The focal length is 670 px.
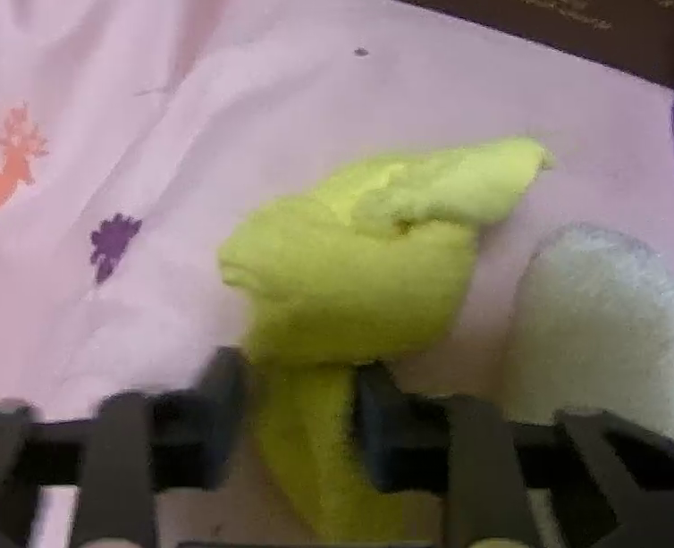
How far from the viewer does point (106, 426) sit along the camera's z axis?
8.9 centimetres

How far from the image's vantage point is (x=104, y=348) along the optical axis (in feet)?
0.558

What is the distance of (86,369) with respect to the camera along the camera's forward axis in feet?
0.549

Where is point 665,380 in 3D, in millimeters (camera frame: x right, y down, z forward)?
(70, 24, 130)

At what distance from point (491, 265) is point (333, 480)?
93mm

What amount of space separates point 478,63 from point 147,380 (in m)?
0.163

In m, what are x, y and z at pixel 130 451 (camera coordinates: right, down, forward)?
(-0.027, 0.024, 0.082)

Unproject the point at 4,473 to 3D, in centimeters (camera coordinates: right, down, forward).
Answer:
(-4.2, 2.6, 7.5)

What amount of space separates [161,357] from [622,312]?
116 millimetres

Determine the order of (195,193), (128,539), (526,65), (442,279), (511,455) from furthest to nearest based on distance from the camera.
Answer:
1. (526,65)
2. (195,193)
3. (442,279)
4. (511,455)
5. (128,539)

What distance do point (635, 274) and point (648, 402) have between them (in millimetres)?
35

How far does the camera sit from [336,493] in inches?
5.17

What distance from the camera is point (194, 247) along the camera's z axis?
188mm

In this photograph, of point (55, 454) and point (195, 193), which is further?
point (195, 193)

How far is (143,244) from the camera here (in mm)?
186

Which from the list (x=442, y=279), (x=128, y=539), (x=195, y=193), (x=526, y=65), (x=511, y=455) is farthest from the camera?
(x=526, y=65)

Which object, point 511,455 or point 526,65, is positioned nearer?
point 511,455

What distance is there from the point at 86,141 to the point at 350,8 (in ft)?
0.391

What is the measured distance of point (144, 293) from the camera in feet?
0.587

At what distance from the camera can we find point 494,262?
0.200 m

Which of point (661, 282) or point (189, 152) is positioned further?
point (189, 152)

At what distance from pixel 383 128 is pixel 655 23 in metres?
0.116

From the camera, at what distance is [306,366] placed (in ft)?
0.462
